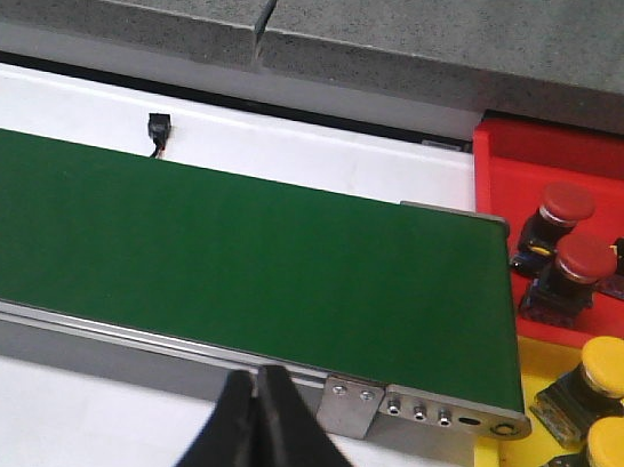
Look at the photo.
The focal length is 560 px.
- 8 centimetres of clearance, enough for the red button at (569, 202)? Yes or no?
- yes
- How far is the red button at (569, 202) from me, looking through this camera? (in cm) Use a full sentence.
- The red button at (569, 202) appears at a camera distance of 41.1 centimetres.
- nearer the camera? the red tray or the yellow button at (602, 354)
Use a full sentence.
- Between the red tray and the yellow button at (602, 354), the one more in the foreground is the yellow button.
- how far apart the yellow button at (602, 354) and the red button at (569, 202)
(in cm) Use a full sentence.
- Going straight from the yellow button at (602, 354) to the red button at (569, 202) covers 12.9 centimetres.
